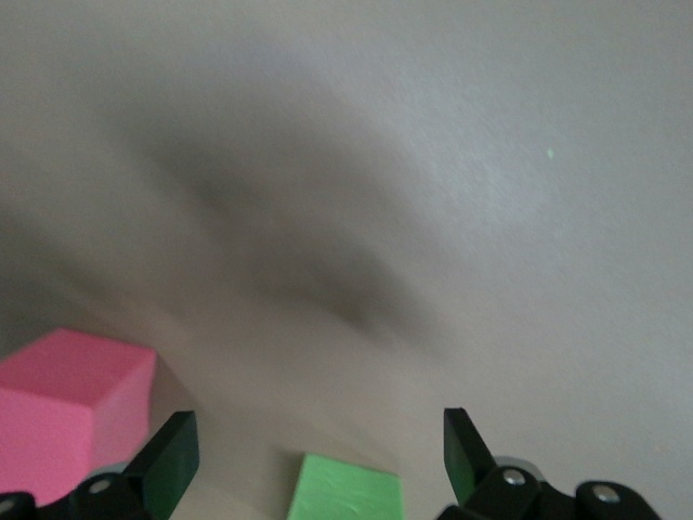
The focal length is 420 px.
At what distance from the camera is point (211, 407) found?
250mm

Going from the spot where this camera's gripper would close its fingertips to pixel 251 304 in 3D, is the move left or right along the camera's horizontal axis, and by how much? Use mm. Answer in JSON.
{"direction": "left", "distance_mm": 43}

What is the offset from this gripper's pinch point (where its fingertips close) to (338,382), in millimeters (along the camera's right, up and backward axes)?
(5, -10, -76)

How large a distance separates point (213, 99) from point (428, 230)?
0.125 metres

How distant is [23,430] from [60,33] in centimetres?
18.9

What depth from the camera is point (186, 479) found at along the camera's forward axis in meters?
0.138

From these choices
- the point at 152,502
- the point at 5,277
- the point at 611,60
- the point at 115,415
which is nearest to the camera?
the point at 152,502

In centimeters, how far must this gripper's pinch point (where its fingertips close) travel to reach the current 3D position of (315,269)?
8.2

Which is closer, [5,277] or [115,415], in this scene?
[115,415]

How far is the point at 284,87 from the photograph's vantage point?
0.660 feet

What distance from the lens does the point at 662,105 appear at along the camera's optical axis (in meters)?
0.192

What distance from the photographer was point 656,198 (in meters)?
0.203

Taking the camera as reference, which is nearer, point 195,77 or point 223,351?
point 195,77

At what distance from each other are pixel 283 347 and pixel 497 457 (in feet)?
0.464

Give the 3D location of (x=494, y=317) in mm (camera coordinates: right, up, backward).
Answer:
(78, -30, -224)

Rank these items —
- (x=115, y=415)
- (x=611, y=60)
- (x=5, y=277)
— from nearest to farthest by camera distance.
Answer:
(x=611, y=60)
(x=115, y=415)
(x=5, y=277)

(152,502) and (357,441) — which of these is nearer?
(152,502)

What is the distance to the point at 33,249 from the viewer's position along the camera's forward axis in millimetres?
232

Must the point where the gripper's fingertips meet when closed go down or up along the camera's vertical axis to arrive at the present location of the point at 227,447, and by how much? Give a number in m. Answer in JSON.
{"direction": "down", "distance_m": 0.055}

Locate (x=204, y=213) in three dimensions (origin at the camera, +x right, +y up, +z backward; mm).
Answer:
(-76, 25, -220)

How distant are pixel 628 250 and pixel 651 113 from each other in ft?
0.216

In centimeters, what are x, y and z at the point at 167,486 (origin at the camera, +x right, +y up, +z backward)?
(-5.4, -6.7, -12.4)

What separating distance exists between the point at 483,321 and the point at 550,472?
107mm

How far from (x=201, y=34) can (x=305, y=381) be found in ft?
0.618

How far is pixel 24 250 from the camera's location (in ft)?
0.762

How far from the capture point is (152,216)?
0.222 meters

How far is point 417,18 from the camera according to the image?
190mm
